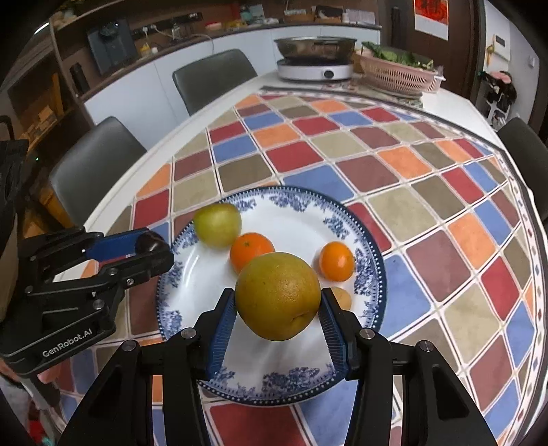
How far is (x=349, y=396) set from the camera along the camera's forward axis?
0.124 meters

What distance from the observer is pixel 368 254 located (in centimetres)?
17.7

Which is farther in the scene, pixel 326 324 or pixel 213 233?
pixel 213 233

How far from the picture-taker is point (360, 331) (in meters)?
0.076

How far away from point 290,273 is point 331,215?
0.125 m

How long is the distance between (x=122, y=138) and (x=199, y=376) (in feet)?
2.766

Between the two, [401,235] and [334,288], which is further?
[401,235]

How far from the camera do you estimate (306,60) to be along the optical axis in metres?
0.452

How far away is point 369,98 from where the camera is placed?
0.404 meters

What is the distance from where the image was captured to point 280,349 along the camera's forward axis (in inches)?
5.98

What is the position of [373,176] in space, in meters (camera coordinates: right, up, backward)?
(0.126, 0.078, -0.248)

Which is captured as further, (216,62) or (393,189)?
(216,62)

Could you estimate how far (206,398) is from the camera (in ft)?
0.443

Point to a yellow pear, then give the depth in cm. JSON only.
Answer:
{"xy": [277, 295], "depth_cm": 9.5}

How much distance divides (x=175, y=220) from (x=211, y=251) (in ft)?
0.280

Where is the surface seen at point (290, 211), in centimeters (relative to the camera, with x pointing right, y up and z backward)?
(1.4, 2.6, -22.3)

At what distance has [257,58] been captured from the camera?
3.806 feet

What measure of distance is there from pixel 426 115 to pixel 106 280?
0.610 metres
